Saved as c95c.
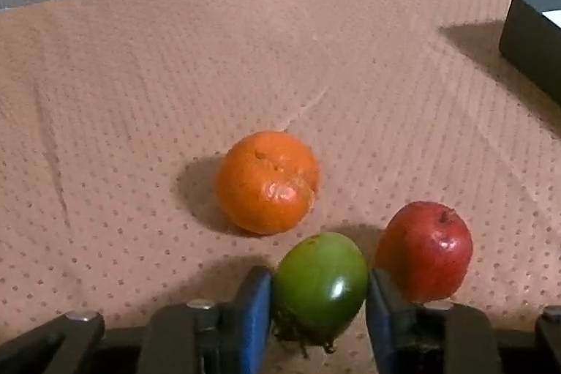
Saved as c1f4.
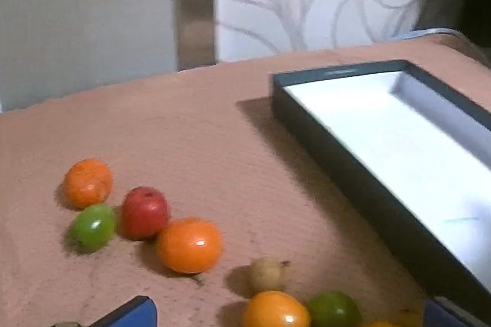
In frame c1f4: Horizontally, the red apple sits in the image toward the left.
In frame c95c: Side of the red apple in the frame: right.
